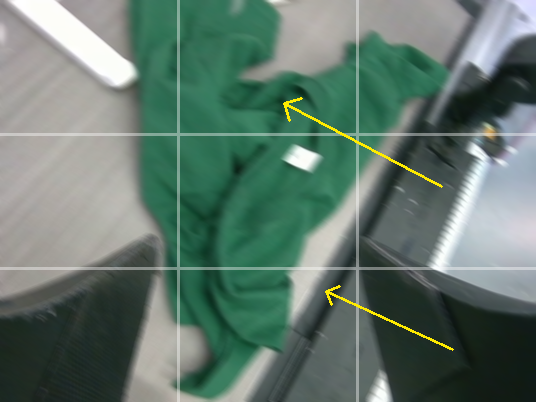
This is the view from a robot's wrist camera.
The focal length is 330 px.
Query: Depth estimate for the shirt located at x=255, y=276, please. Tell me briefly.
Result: Roughly 33.7 cm.
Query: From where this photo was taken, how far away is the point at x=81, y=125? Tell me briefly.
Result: 36.0 cm from the camera.
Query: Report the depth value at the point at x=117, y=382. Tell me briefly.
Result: The depth is 10.7 cm.
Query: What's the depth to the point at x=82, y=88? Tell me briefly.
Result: 36.7 cm, roughly.
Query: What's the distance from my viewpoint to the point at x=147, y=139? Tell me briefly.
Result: The point at x=147, y=139 sits about 34.4 cm away.
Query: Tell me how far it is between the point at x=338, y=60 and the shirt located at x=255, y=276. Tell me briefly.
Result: 34.5 cm
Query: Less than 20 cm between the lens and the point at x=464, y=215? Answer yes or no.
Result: no
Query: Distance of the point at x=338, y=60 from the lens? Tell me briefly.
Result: 48.8 cm.
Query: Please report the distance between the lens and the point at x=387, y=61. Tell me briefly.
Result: The camera is 46.3 cm from the point at x=387, y=61.
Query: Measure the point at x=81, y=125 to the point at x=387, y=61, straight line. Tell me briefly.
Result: 40.5 cm or so.
